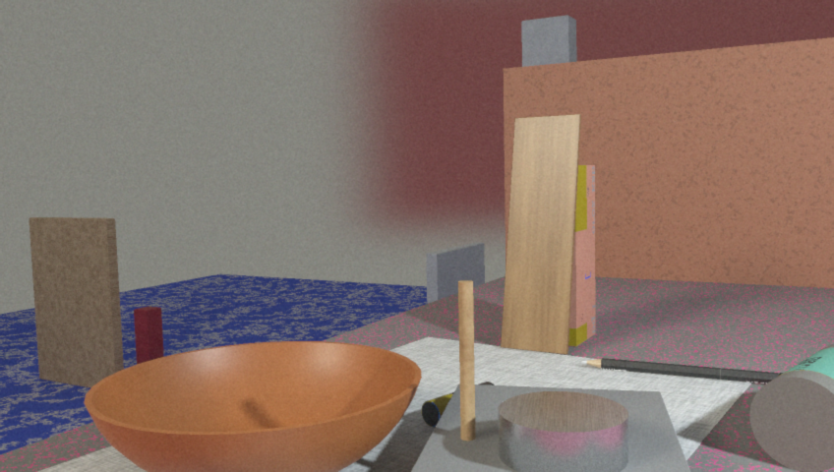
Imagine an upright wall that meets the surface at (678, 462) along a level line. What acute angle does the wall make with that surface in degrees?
90

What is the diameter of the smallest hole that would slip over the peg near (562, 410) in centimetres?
5.1

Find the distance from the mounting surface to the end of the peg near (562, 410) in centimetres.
1.8

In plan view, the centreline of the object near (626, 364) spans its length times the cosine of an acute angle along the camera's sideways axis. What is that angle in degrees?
25

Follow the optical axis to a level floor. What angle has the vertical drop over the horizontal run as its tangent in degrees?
5

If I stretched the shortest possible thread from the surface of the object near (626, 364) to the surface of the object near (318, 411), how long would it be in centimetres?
17.5

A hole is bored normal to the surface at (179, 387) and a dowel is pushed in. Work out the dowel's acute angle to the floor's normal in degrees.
57

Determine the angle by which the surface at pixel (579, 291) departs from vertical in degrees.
0

